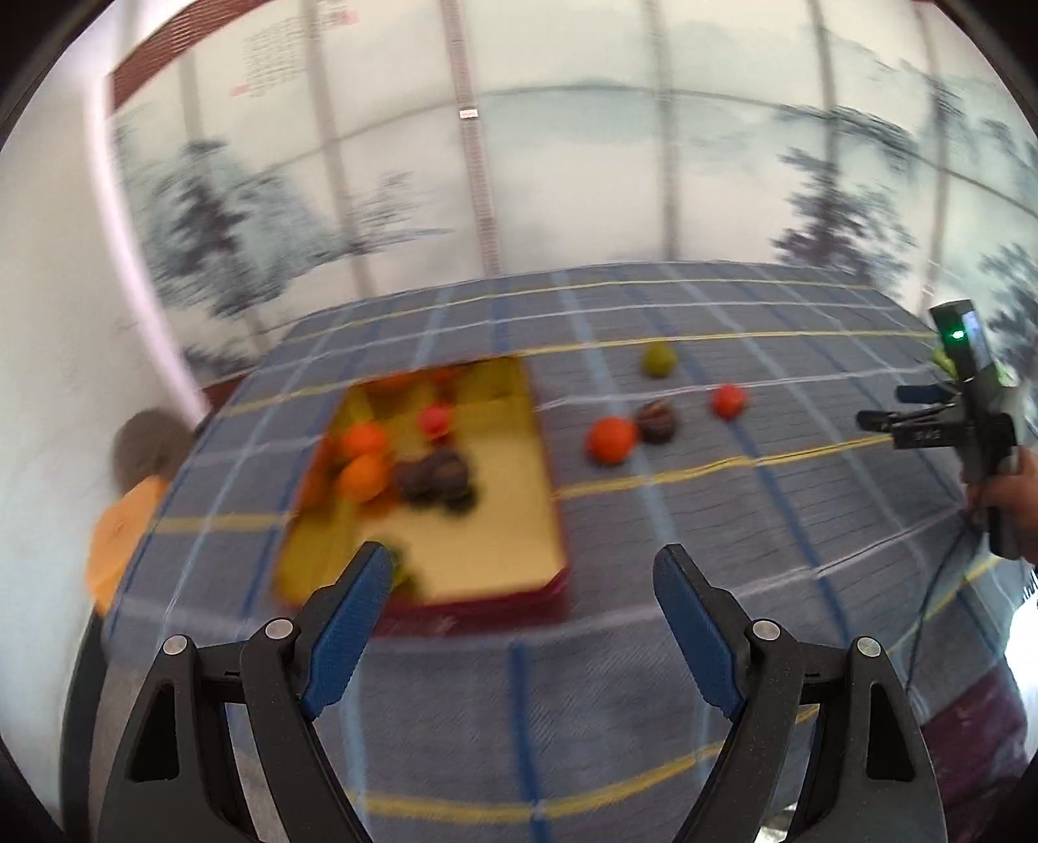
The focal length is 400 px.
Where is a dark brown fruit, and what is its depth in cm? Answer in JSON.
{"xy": [657, 423], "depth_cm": 30.9}
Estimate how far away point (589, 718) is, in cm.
16.9
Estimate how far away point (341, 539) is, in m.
0.28
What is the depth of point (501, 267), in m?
1.01
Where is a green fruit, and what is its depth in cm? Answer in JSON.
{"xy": [661, 358], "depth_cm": 37.6}
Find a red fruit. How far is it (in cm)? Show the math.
Position in the image: (610, 440)
Opposite edges: (597, 462), (624, 418)
Span in the image = √((624 - 597)² + (462 - 418)²) = 52 px
Actual span ≈ 4.0 cm
Depth = focal length · actual span / span in the image = 400 · 4.0 / 52 = 30.8 cm
